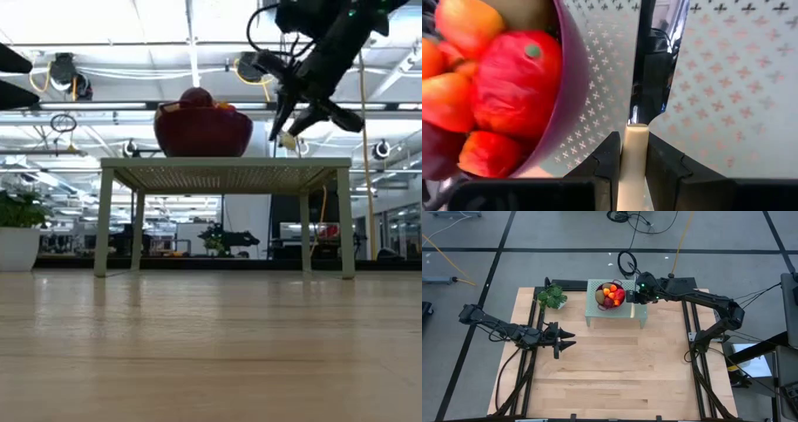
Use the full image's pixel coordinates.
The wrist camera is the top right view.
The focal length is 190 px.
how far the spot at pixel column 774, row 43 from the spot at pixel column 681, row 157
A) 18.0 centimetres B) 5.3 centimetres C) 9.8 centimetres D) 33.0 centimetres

C

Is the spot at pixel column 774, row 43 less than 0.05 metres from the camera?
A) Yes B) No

B

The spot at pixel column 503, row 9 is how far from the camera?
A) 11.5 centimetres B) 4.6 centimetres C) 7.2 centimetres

A

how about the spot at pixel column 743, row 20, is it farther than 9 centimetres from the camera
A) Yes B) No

A

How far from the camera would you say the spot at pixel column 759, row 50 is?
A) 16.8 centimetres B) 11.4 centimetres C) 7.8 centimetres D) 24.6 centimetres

B

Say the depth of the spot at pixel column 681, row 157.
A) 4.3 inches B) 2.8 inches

B

